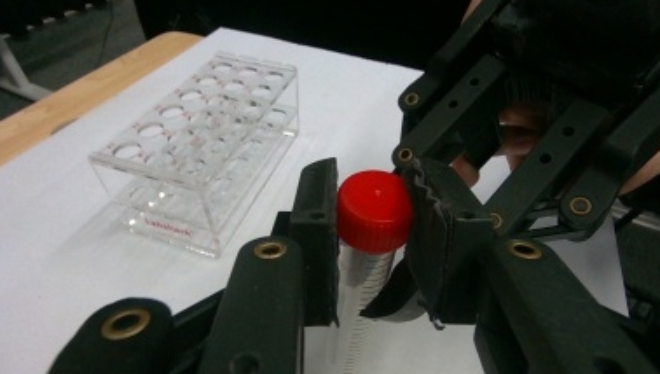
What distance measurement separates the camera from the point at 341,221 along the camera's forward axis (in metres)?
0.086

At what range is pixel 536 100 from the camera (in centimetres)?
13.5

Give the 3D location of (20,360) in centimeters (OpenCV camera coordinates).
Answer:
(-17.8, 10.0, 22.3)

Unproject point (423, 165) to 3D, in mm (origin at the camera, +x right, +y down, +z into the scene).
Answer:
(22, -5, 91)

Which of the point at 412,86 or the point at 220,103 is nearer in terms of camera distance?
the point at 412,86

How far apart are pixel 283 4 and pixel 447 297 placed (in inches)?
47.58

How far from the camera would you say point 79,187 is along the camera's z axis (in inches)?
12.58

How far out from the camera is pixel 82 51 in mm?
1775

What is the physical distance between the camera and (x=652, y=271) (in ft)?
3.266

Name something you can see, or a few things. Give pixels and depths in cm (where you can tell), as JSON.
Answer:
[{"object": "clear rack", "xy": [199, 144]}, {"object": "red cap", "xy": [374, 210], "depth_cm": 8.3}]

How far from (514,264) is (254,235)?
24.5 centimetres

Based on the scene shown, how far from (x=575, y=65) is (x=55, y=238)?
33.4 centimetres

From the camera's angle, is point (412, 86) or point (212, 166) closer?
point (412, 86)

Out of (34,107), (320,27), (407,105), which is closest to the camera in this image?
(407,105)

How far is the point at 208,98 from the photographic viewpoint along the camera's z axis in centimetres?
29.4

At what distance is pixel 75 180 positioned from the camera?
0.325 meters

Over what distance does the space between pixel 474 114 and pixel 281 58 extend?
1.291 feet

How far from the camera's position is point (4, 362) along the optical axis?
22.2cm
